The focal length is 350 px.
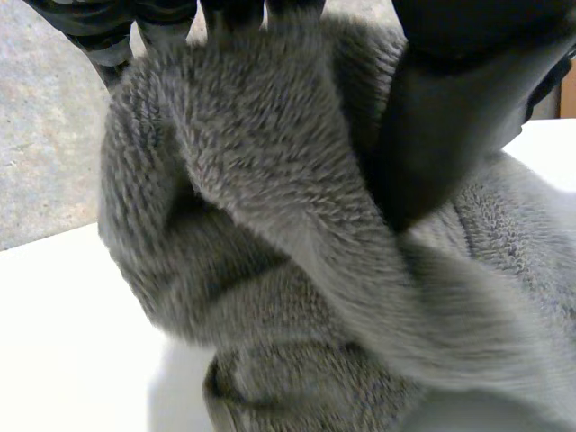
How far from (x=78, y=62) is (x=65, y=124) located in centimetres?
9.7

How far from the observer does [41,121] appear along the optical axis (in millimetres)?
534

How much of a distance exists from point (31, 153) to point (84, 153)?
0.070 metres

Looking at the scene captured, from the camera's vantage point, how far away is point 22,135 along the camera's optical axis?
526 millimetres

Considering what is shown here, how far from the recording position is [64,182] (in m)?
0.562

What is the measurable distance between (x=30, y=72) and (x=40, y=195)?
183 mm

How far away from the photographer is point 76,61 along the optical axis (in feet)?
1.764

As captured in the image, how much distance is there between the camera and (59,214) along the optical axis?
56.7 cm

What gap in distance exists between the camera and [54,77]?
53.0 centimetres

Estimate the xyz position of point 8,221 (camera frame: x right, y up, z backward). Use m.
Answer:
(-0.432, -0.004, -0.539)

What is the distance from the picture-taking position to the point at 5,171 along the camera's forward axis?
20.71 inches

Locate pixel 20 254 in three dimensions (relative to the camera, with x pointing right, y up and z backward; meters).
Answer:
(-0.367, -0.048, -0.478)

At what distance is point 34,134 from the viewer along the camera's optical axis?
0.533 m

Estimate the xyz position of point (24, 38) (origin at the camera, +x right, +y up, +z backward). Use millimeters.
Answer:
(-381, 261, -505)

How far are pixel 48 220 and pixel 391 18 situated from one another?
0.787 meters

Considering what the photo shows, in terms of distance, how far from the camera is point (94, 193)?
0.584 m
